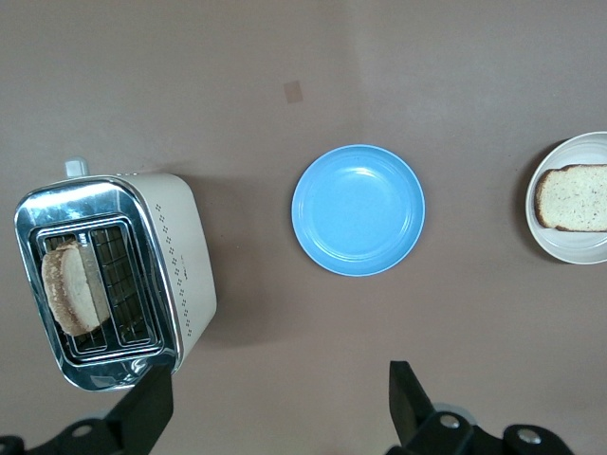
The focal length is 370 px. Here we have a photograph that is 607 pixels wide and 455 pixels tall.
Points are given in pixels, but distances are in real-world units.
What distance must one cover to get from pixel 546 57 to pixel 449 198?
24.5 centimetres

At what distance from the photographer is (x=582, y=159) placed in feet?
1.81

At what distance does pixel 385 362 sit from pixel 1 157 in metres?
0.70

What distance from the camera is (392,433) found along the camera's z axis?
64.3 cm

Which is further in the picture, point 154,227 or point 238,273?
point 238,273

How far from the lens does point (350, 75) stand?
0.54 m

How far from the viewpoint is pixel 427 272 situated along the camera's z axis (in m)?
0.59

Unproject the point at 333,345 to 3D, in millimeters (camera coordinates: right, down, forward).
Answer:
(45, 191, 615)

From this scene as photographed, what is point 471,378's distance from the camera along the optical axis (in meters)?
0.62

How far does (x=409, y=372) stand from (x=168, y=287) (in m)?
0.34

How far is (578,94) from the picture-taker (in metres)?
0.54

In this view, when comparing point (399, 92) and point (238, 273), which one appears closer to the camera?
point (399, 92)

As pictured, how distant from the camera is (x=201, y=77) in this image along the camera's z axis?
1.781ft

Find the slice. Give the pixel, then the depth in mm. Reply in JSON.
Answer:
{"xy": [575, 198], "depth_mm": 550}

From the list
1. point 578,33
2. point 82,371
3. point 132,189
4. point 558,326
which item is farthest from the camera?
point 558,326

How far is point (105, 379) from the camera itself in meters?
0.43

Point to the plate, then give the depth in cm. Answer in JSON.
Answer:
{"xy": [568, 248], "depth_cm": 56.9}

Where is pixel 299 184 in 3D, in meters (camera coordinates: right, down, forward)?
(-0.011, -0.070, 0.548)

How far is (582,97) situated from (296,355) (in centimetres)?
59.8
